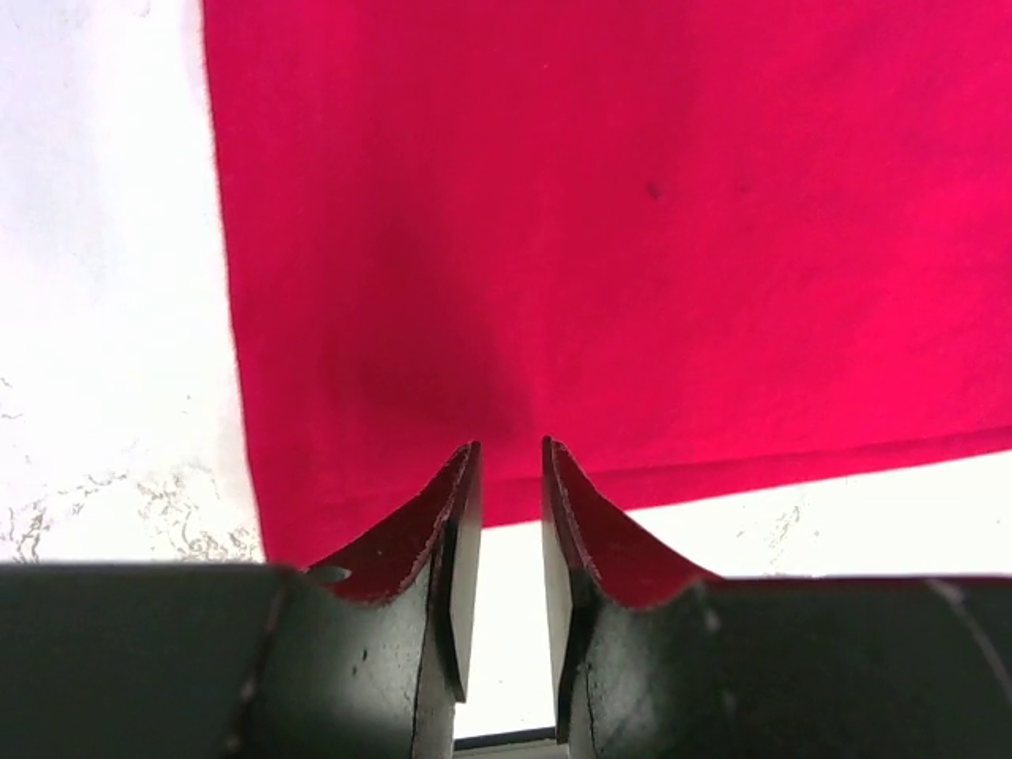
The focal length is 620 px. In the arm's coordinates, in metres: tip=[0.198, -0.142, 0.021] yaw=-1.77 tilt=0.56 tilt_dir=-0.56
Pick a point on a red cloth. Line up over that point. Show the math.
Red cloth: pixel (690, 237)
Where the gripper would land: (499, 440)
Offset right in the image ~ 0.047 m
Offset up in the image ~ 0.050 m
Image right, in the arm's axes = (cos(yaw), sin(yaw)) = (cos(-1.77), sin(-1.77)) = (-0.198, -0.980)
Image up, in the arm's axes = (-sin(yaw), cos(yaw)) = (0.980, -0.198)
Move = offset right * image right + offset up * image up = 0.047 * (-0.198, -0.980) + 0.050 * (0.980, -0.198) = (0.040, -0.056) m
Target = tip + move = (0.198, -0.142) + (0.040, -0.056) = (0.238, -0.198) m
Distance to move = sqrt(0.040**2 + (-0.056)**2) = 0.069 m
Lined up before moving (within 0.02 m)? 0.069 >= 0.02, so no
